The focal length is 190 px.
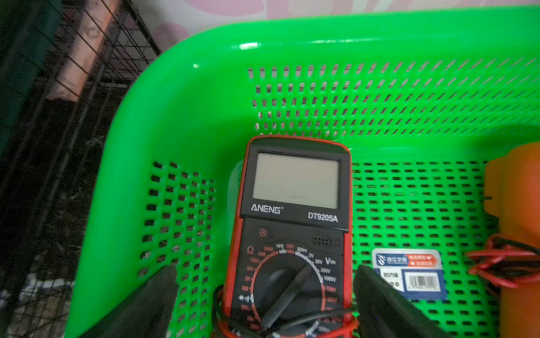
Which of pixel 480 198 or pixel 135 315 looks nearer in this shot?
pixel 135 315

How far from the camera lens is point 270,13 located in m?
0.168

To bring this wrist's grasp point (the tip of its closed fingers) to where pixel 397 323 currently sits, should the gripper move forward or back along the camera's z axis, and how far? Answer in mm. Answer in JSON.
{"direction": "back", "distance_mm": 28}

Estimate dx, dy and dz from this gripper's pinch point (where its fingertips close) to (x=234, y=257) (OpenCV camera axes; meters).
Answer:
(-0.020, 0.007, 0.035)

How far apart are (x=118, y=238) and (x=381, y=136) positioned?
0.635 feet

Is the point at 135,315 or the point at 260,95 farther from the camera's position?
the point at 260,95

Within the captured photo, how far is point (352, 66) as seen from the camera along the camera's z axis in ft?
0.361

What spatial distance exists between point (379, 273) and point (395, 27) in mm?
160

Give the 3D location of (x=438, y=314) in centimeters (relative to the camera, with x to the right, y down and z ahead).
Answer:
(13.4, 10.4, 14.5)

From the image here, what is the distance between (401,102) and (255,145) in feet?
0.356

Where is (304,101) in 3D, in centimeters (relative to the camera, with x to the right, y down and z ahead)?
(3.0, -4.6, 14.0)

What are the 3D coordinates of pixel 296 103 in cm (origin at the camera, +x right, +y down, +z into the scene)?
(2.3, -4.4, 13.5)

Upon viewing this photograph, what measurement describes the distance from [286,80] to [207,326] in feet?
0.565

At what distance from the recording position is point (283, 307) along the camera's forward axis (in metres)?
0.117

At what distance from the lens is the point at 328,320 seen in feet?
0.379

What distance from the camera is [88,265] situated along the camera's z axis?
0.252ft

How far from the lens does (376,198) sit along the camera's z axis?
0.167 m

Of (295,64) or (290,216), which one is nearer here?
(295,64)

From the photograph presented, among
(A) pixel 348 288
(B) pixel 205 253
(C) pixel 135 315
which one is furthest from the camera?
(B) pixel 205 253

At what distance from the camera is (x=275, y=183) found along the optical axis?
14.2 cm

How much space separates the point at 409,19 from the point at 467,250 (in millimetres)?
172

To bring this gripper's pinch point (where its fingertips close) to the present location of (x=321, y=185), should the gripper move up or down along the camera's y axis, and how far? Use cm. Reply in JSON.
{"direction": "up", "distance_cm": 3.9}

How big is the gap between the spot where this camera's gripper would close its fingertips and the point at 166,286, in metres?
0.045

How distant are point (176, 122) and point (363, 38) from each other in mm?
110

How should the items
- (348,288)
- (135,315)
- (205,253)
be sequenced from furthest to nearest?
(205,253) > (348,288) > (135,315)

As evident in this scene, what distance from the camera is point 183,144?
0.122 metres

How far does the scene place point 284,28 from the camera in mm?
103
